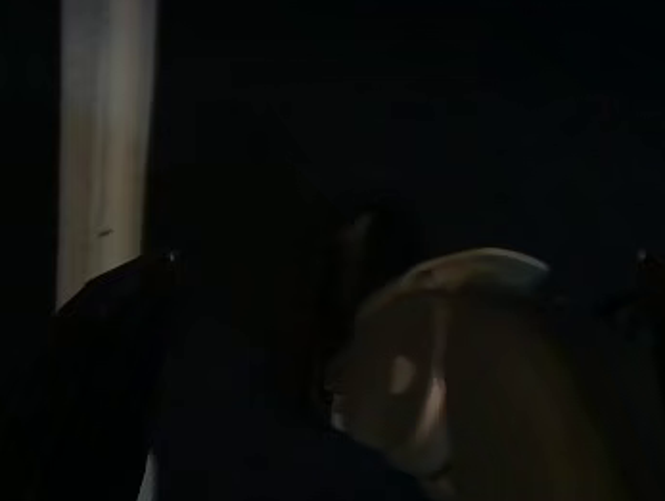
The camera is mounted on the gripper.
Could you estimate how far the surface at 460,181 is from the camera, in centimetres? Approx. 67.3 cm.
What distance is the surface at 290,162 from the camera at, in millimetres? Approx. 662 mm.
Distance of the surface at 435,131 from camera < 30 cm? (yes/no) No.
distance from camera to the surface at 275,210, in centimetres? Approx. 67.0 cm.
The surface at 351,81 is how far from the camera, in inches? Approx. 25.6 in.
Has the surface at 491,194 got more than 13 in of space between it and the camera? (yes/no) Yes.
